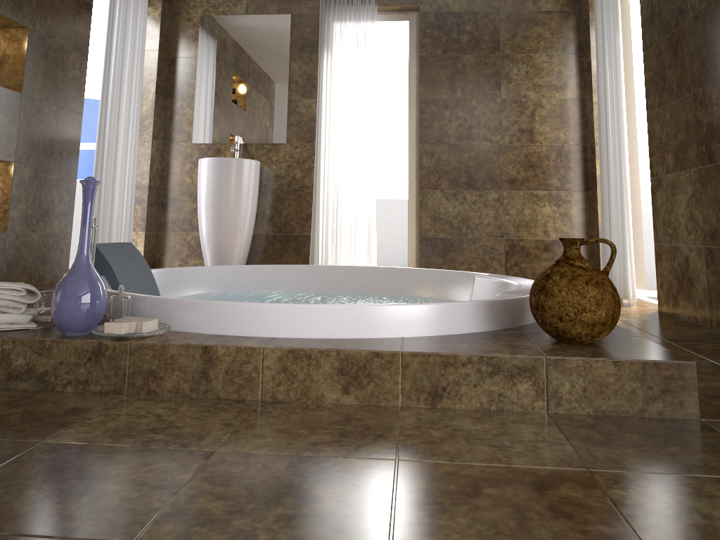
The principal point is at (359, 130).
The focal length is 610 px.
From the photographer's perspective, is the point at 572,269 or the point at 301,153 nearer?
the point at 572,269

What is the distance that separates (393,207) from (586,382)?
19.2ft

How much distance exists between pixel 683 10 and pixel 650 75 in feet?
1.64

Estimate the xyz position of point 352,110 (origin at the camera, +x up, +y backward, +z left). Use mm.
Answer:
(159, -4782, 58)

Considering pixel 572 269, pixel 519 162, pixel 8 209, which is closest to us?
pixel 572 269

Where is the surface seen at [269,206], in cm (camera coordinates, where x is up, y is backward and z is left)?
(-60, -476, 71)

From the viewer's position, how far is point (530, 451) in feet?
3.75

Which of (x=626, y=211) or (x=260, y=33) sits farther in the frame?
(x=260, y=33)

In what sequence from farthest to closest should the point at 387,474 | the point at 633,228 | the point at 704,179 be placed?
1. the point at 633,228
2. the point at 704,179
3. the point at 387,474

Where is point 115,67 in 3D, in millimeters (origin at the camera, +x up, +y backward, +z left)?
(414, -4037, 1623)

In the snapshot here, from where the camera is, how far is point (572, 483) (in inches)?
39.3

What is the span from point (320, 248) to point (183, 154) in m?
1.35

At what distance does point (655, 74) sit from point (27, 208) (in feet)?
11.3

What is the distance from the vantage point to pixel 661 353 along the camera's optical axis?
1.47 metres

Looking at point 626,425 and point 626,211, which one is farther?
point 626,211

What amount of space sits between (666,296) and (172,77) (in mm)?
3859

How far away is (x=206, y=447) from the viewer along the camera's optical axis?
3.71 ft

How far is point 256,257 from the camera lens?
470 cm

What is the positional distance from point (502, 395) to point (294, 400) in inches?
19.1

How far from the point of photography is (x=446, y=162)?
4.69 metres

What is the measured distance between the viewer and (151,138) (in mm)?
4721

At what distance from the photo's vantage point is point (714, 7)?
2665 mm

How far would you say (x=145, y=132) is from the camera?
15.5 feet
